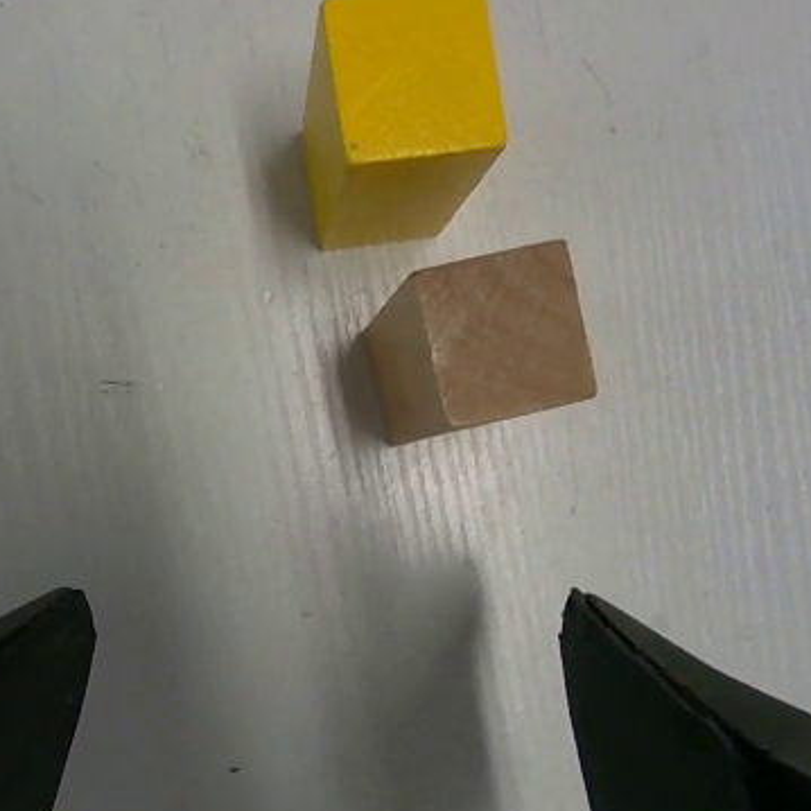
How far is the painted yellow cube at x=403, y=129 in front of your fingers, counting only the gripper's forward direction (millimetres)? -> Ignoring sideways offset, the painted yellow cube at x=403, y=129 is ahead of the fingertips along the approach axis by 42 mm.
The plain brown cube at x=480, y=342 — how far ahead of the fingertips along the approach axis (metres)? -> The forward distance from the fingertips along the gripper's pointing direction to the plain brown cube at x=480, y=342 is 0.020 m.
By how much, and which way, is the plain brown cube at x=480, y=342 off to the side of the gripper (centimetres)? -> The off-center distance of the plain brown cube at x=480, y=342 from the gripper centerline is 2.3 cm right.
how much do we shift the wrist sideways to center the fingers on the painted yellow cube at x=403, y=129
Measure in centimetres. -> To be in line with the painted yellow cube at x=403, y=129, the fingertips should slide 1.2 cm right.
